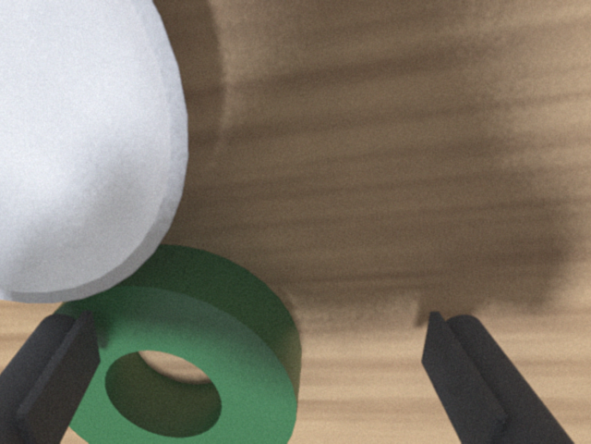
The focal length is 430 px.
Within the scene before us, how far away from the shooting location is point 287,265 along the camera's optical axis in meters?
0.112

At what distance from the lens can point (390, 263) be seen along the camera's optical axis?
0.109m

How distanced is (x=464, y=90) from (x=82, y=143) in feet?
0.274

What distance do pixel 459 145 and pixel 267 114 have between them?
41 mm

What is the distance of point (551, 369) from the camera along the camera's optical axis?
0.120 metres

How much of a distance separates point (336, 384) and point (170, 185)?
0.084 metres

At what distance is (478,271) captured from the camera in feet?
0.354

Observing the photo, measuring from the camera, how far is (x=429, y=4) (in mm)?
83

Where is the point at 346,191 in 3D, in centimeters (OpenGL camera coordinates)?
(1.2, 0.7, -10.1)

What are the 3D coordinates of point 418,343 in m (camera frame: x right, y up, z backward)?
(0.033, -0.033, -0.120)

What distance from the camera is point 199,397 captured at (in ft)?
0.426

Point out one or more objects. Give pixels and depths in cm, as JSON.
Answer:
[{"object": "bowl", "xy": [23, 141], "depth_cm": 9.7}]

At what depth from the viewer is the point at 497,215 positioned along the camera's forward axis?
10.1 cm

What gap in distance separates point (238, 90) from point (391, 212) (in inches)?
1.75

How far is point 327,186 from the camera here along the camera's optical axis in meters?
0.101
